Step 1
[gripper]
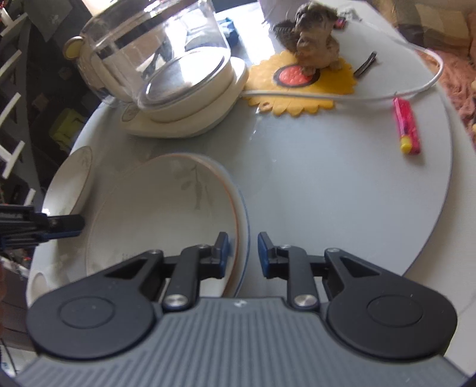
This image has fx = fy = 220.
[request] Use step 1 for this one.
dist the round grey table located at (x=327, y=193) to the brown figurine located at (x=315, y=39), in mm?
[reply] 210
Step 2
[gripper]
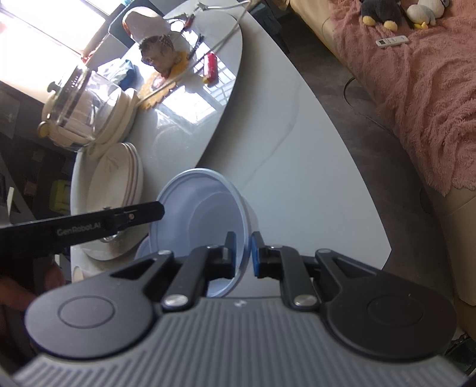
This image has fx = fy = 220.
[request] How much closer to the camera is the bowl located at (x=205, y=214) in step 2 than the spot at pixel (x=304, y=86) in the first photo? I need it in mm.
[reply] 83
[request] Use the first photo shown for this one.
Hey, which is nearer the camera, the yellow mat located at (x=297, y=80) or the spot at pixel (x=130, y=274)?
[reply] spot at pixel (x=130, y=274)
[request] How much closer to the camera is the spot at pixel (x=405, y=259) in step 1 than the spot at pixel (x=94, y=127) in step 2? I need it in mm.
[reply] 286
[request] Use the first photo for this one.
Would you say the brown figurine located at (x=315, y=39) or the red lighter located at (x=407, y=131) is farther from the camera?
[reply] brown figurine
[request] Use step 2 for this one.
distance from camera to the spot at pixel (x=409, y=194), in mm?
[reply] 758
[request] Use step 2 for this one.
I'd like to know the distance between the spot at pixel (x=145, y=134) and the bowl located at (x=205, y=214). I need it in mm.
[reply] 321
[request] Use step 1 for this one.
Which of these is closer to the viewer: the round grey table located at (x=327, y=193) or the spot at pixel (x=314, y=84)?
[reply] round grey table located at (x=327, y=193)
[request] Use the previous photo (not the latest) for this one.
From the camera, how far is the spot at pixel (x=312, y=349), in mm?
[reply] 37
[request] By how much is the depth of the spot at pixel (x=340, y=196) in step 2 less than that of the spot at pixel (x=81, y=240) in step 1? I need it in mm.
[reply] 49
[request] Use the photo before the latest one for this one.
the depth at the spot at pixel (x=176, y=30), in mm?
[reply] 192
